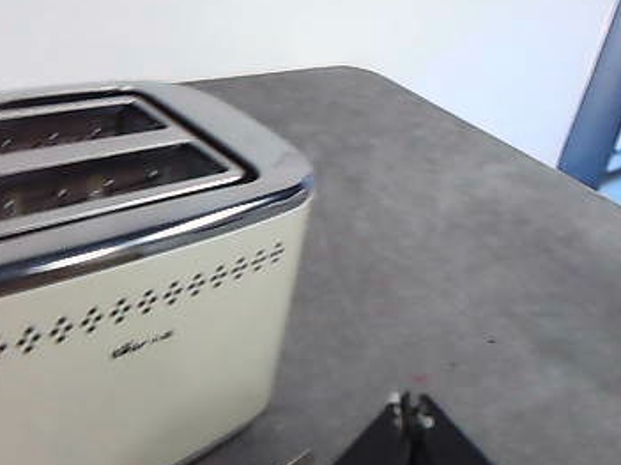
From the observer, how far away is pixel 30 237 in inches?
13.31

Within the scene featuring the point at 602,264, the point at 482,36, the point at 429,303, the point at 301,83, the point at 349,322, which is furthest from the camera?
the point at 482,36

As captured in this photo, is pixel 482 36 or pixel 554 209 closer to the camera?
pixel 554 209

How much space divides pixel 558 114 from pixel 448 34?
22.67 inches

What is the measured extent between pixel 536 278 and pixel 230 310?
0.416m

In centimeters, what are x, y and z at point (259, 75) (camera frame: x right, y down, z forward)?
(-6.5, -20.5, 107.4)

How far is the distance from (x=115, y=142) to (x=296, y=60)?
0.739m

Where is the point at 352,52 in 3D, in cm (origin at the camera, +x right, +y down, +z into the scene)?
(6.4, -26.9, 120.7)

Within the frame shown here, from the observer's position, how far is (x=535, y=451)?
0.541 metres

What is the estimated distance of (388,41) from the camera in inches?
49.29

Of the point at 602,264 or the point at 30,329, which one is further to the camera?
the point at 602,264

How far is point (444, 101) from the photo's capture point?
145.0 centimetres

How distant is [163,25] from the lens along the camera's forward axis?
955mm

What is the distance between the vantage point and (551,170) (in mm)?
985

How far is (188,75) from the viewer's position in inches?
39.94

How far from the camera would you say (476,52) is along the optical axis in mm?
1440

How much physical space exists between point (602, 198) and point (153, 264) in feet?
2.341

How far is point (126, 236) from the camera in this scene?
0.354 metres

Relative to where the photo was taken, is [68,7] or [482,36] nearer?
[68,7]

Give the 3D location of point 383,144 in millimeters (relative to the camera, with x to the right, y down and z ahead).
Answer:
(86, -105, 954)

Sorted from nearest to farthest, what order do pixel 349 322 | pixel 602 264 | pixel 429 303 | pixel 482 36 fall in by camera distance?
pixel 349 322, pixel 429 303, pixel 602 264, pixel 482 36

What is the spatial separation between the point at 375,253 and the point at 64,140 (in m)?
0.345
